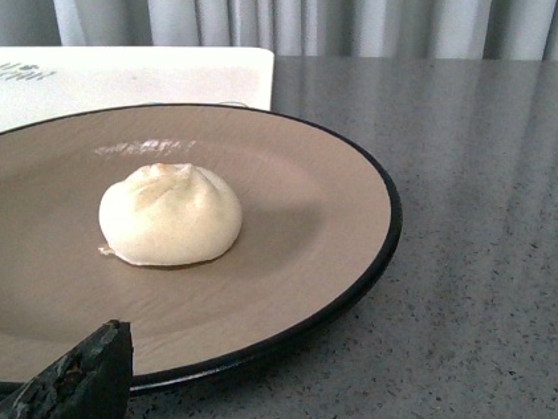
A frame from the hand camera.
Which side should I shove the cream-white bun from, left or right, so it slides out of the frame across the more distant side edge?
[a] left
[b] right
[a] left
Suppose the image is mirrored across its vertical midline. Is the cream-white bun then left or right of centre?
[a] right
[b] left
[a] right
